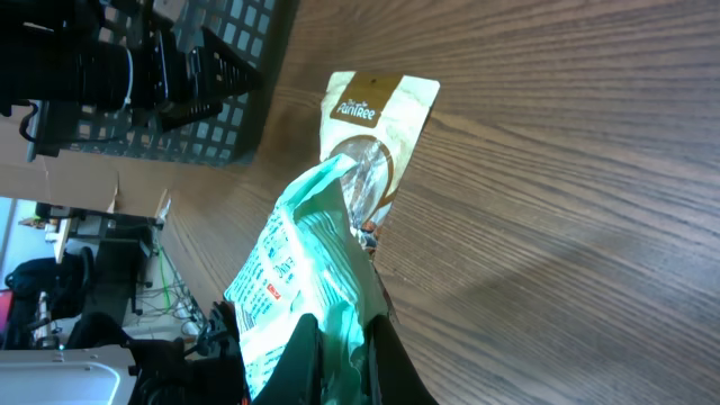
Operator: Quick check: how far is the point at column 165, row 342 from the point at column 36, row 110 in m? A rough figure will do.
Robot: 0.27 meters
Operator: In this image, is the point at column 194, row 155 over 0.9 meters away from the camera? Yes or no?
Robot: No
Operator: Please tell me the depth of the point at column 520, row 81 as seen from the camera. [m] A rough figure will do.
Robot: 0.30 meters
